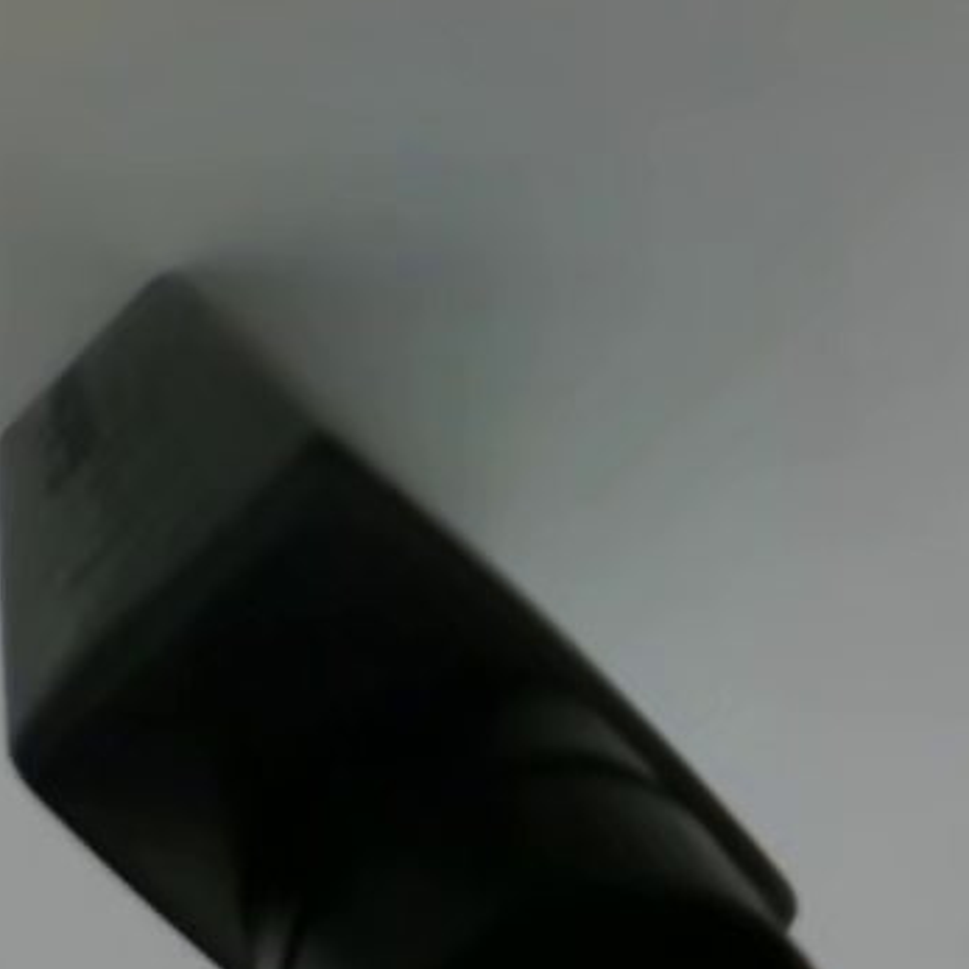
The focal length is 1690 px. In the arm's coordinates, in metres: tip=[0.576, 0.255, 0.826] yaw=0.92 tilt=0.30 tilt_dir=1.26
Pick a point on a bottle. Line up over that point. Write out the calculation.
Bottle: at (339, 746)
Spot straight below the gripper: (458, 890)
Error right in the picture ≈ -0.007 m
Error up in the picture ≈ 0.010 m
Picture right, in the arm's axes = (cos(yaw), sin(yaw)) = (cos(0.92), sin(0.92)) = (0.606, 0.796)
Picture up, in the arm's axes = (-sin(yaw), cos(yaw)) = (-0.796, 0.606)
Move = error right × picture right + error up × picture up = -0.007 × (0.606, 0.796) + 0.010 × (-0.796, 0.606) = (-0.012, 0.000) m
Goal = tip + move = (0.576, 0.255) + (-0.012, 0.000) = (0.564, 0.255) m
Distance to move = √((-0.012)² + 0.000²) = 0.012 m
Lined up before the move (within 0.02 m)? 0.012 < 0.02, so yes
